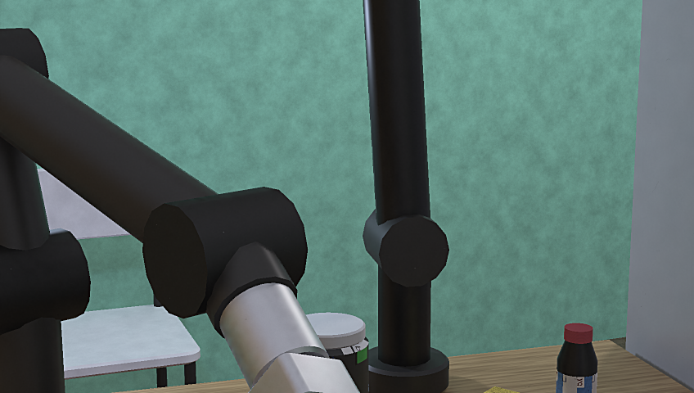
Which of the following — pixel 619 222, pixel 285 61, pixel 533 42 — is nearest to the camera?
pixel 285 61

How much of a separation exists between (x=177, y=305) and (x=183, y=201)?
0.085 metres

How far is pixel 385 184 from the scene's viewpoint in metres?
1.261

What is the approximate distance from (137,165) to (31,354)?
10.52 inches

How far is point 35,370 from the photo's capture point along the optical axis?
1.108m

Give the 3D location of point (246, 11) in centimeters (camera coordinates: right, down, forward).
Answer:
(-30.7, -56.5, 339.1)

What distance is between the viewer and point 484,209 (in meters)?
3.808

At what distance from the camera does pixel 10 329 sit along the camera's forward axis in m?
1.087

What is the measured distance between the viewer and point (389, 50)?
122.3 centimetres

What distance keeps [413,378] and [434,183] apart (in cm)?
246.8

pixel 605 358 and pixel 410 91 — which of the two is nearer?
pixel 410 91

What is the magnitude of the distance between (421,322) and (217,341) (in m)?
2.342

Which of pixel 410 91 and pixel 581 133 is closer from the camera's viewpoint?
pixel 410 91

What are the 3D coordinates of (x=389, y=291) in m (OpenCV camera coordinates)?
(0.049, 0.110, 1.287)

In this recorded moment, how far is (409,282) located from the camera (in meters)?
1.264

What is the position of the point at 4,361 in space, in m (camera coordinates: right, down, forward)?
(-0.341, 0.164, 1.104)

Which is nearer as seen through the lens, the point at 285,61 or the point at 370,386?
the point at 370,386

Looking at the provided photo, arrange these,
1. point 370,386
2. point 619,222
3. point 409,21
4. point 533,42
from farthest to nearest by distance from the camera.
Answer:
point 619,222 > point 533,42 > point 370,386 > point 409,21

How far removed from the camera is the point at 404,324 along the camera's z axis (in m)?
1.288

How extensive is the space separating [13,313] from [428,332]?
48.3cm

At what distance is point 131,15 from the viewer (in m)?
3.273

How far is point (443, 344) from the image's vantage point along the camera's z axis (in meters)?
3.852

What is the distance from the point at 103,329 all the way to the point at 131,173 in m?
1.906
